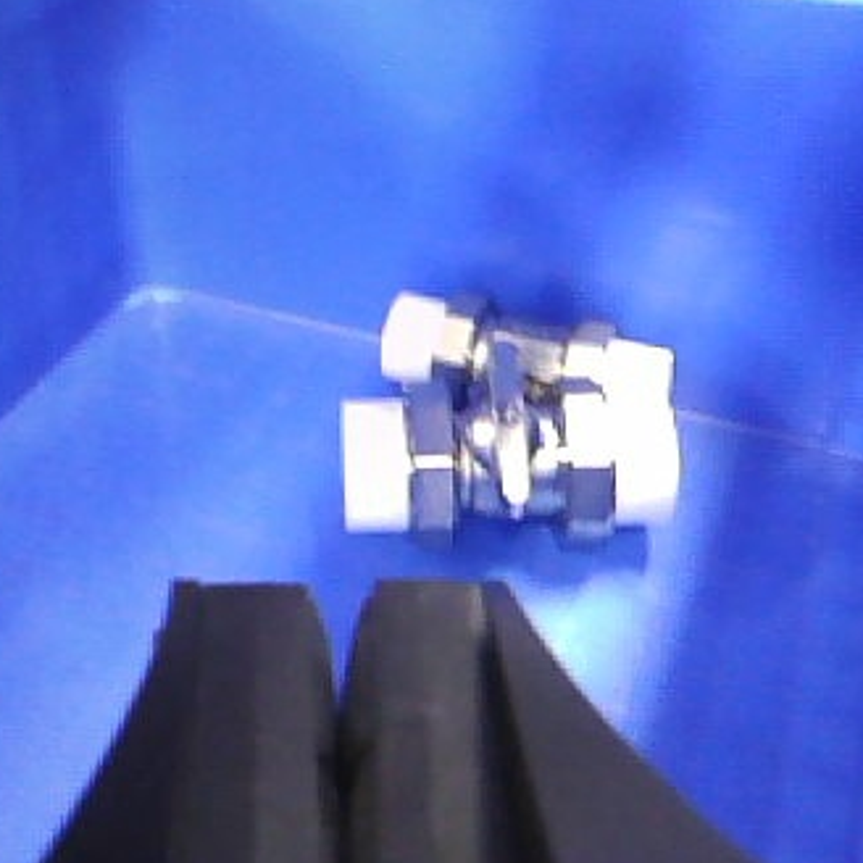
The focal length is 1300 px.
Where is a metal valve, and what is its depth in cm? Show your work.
Location: (524, 419)
Edges: (343, 417), (672, 417)
Span in the image = 672 - 343 = 329 px
True span: about 10.3 cm
Depth = focal length * true span / span in the image = 1300 * 10.3 / 329 = 40.7 cm
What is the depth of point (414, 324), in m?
0.436
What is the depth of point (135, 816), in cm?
8.2
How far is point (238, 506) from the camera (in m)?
0.419
